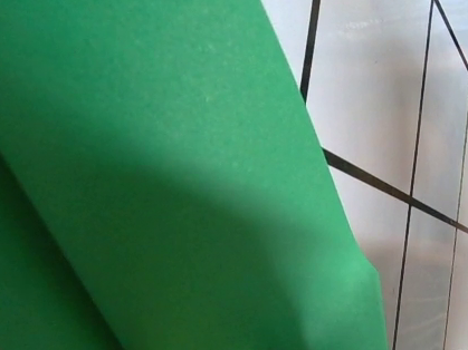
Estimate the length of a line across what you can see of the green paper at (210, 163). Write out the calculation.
Actual size ≈ 4.9 cm
Edge pixels: (65, 253), (304, 106)
Size in the image = √((304 − 65)² + (253 − 106)²) = 281 px
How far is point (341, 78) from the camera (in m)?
0.135
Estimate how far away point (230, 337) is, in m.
0.083
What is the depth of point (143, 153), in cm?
6.4
